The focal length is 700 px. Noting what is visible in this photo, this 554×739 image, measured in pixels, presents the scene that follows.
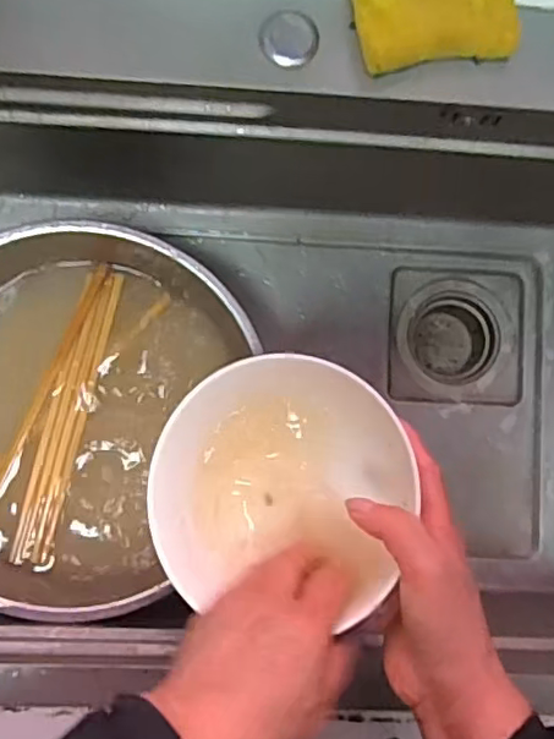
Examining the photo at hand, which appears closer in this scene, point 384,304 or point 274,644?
point 274,644

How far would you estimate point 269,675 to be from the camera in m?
0.311

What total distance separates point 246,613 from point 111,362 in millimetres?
290

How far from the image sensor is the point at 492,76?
470 millimetres

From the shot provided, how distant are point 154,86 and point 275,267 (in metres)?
0.212

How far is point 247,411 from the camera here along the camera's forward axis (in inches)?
17.38

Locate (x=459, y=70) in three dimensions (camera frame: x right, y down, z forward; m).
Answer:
(0.118, -0.194, 0.466)

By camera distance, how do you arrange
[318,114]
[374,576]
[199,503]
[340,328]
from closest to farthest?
[374,576] → [199,503] → [318,114] → [340,328]

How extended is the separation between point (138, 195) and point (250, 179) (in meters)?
0.105

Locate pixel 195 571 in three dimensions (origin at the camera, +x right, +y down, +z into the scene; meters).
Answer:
(-0.047, 0.117, 0.398)

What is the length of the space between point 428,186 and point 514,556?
13.78 inches

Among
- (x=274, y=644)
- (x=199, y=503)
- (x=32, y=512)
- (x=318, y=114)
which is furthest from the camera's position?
(x=32, y=512)

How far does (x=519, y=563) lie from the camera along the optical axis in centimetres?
64.7

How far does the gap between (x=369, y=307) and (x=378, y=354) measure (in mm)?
44

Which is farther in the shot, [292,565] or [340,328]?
[340,328]

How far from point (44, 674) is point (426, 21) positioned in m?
0.460

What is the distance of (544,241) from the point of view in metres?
0.669

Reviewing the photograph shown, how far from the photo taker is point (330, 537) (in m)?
0.421

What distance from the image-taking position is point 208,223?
650 millimetres

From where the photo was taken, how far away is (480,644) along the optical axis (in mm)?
327

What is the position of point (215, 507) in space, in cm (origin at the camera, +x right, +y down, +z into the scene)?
(-3.8, 8.6, 43.4)

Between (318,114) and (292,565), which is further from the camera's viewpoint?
(318,114)

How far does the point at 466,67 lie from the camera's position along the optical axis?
0.466 meters
